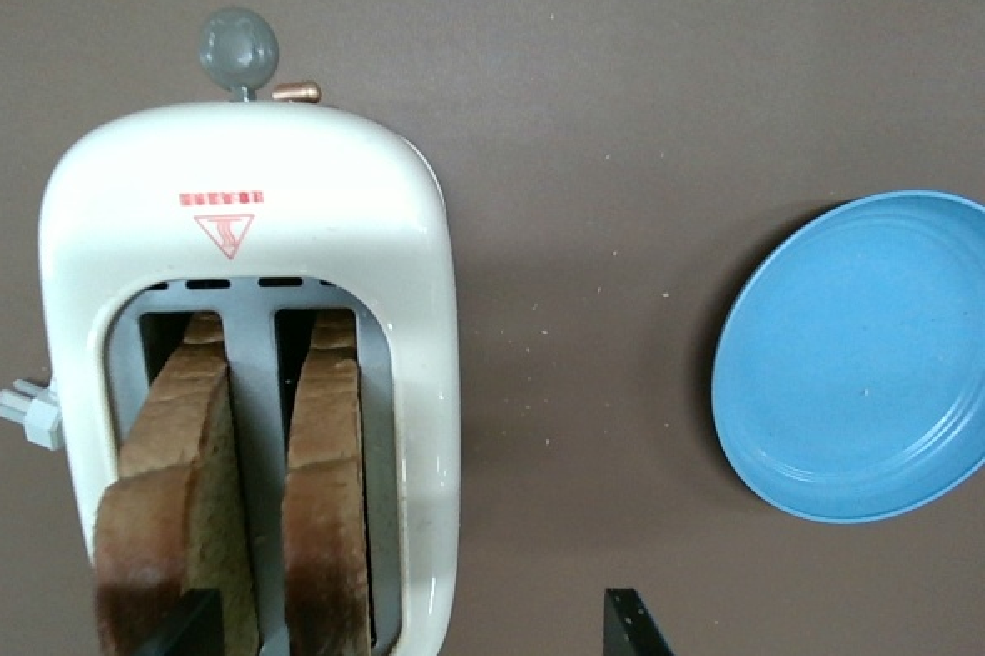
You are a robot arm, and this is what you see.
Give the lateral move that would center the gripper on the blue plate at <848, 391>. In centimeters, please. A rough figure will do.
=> Right 25cm.
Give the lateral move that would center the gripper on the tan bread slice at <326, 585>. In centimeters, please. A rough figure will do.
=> Left 2cm.
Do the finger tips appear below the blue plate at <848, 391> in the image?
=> Yes.
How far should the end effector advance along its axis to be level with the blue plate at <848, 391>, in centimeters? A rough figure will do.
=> 23cm.
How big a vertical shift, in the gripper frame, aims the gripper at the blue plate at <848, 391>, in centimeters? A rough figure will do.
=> Up 2cm.
